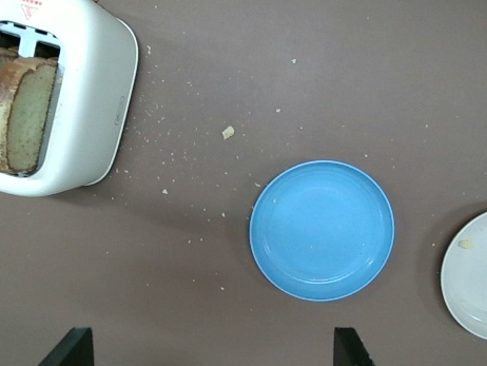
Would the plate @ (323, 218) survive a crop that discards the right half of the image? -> no
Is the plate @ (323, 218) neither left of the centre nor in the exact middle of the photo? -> yes
